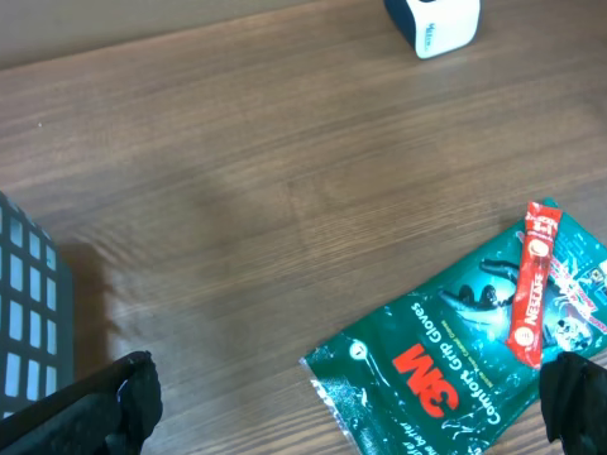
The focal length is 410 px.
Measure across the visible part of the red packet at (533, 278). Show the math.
Actual size ≈ 14.7 cm
Edges: (522, 362), (544, 206)
Size in pixels = √((544 - 522)² + (362 - 206)²) = 158 px
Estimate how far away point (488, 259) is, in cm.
38.2
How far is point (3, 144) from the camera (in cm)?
45.9
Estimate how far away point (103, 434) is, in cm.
7.7
